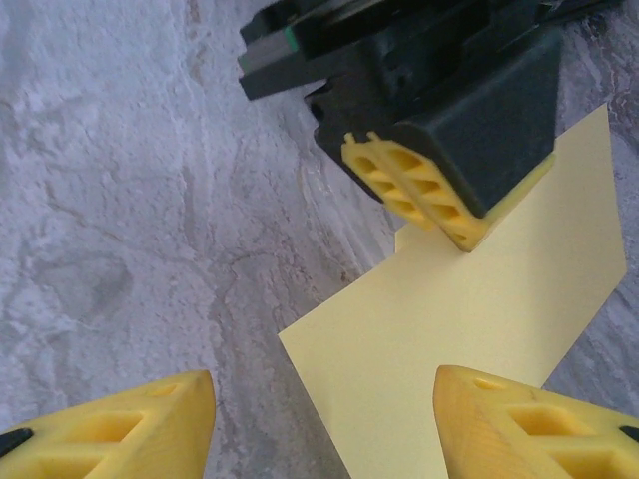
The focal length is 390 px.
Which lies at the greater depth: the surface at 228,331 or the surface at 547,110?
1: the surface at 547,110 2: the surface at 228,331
2: the surface at 228,331
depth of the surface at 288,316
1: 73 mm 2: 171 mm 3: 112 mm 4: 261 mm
2: 171 mm
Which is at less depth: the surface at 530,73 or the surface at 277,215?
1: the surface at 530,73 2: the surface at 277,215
1: the surface at 530,73
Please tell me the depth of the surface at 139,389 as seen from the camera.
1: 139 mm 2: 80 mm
2: 80 mm
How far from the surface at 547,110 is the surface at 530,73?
14 mm.
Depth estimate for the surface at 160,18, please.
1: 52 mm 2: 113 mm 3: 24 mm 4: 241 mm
4: 241 mm
